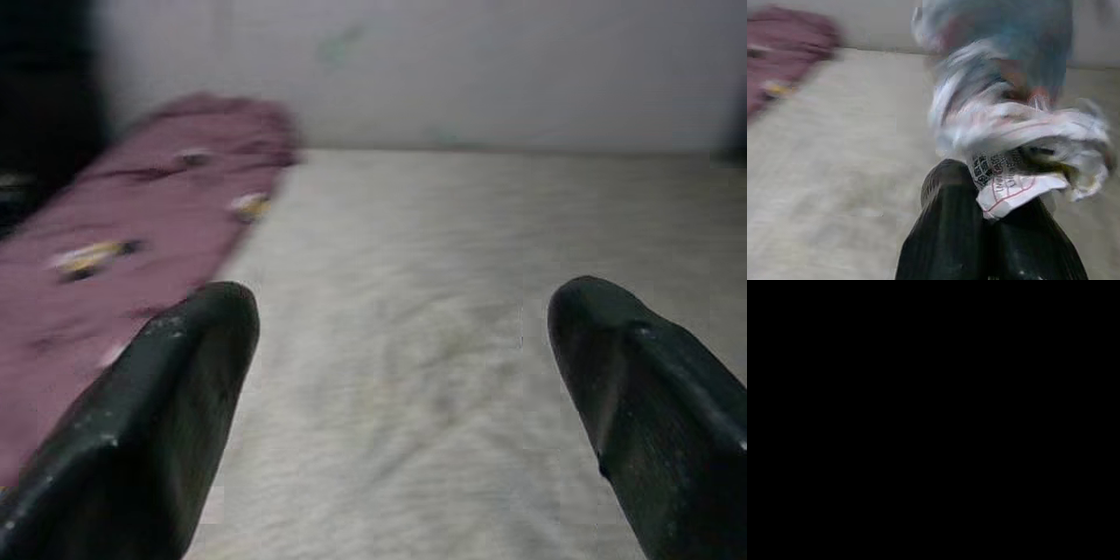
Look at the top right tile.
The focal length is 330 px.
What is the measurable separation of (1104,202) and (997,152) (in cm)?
65.8

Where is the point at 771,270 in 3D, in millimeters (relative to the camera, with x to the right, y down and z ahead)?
(-246, 199, 510)

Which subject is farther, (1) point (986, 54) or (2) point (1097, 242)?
(2) point (1097, 242)

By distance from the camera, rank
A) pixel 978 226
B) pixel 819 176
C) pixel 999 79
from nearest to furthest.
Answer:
pixel 978 226 → pixel 999 79 → pixel 819 176

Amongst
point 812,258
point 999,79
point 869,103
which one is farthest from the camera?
point 869,103

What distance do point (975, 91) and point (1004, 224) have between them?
3.5 centimetres

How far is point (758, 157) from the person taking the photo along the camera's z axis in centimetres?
75.8

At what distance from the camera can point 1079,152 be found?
0.07 metres

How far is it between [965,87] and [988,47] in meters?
0.02

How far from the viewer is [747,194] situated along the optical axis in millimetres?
653

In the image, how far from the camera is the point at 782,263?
0.52 metres

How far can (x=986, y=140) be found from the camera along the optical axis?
0.228ft

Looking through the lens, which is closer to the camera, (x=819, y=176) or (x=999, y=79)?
(x=999, y=79)

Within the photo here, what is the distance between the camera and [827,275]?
0.50m

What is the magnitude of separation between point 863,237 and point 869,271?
7.0 centimetres

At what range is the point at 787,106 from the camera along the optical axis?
37.26 inches

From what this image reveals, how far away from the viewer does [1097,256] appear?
0.53m

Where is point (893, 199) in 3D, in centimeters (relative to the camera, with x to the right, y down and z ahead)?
(-7.7, 11.4, 64.0)

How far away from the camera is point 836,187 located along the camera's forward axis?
2.191 feet

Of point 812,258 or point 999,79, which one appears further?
point 812,258

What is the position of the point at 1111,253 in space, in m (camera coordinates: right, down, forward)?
(0.295, 0.188, 0.531)

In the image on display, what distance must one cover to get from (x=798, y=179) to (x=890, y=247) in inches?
10.57

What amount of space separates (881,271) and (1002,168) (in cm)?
48.9
